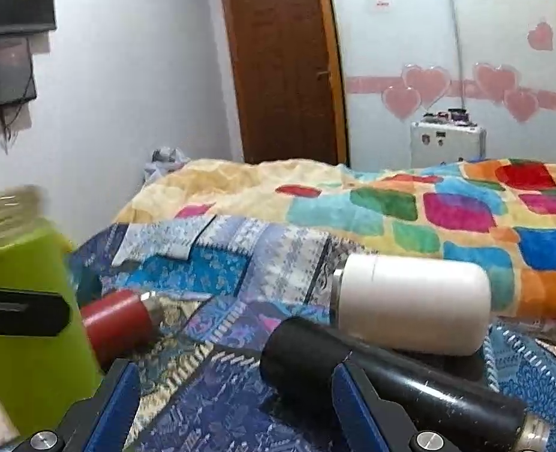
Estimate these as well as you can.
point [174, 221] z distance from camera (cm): 77
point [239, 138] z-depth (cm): 305
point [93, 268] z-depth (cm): 78
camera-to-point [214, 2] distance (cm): 264
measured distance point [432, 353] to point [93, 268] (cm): 74
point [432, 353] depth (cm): 29
